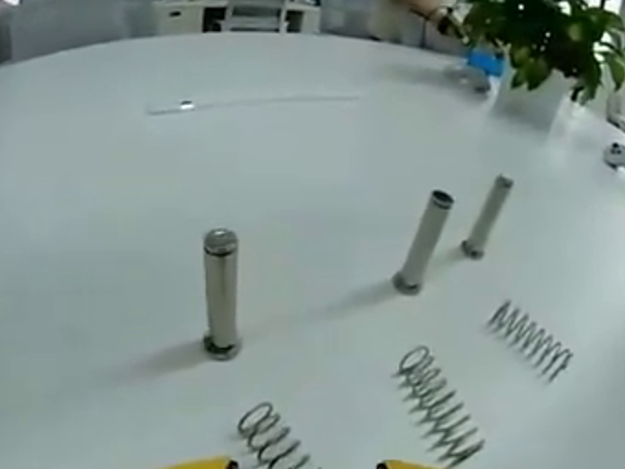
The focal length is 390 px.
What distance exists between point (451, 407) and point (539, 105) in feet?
2.36

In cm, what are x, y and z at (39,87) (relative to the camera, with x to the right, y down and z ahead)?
(-41.7, -24.4, 46.4)

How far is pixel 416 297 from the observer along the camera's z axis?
0.667 ft

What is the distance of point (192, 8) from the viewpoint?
7.672 feet

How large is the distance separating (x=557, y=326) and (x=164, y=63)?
645 millimetres

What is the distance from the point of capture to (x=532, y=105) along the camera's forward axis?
0.65 meters

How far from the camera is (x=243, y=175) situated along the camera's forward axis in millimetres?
281

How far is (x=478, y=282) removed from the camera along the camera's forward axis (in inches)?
8.81

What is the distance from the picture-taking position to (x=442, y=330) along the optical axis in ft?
0.61

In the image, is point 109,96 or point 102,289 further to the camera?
point 109,96

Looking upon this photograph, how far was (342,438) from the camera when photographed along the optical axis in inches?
5.21

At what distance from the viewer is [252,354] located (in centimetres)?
15.8

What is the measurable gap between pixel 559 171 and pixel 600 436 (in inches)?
16.50

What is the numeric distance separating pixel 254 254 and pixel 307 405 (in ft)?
0.31

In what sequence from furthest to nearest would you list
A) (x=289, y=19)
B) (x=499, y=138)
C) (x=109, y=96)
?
(x=289, y=19)
(x=499, y=138)
(x=109, y=96)

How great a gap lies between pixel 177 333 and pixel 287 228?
99 mm

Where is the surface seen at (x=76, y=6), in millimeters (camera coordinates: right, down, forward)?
(-633, -650, 786)

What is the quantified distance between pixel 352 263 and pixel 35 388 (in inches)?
6.84

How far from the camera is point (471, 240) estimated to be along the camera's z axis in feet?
0.79

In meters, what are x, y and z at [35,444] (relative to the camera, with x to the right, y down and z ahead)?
(-0.107, 0.075, 0.104)

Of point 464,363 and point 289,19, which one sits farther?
point 289,19

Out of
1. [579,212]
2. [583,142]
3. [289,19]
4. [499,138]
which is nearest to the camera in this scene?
[579,212]
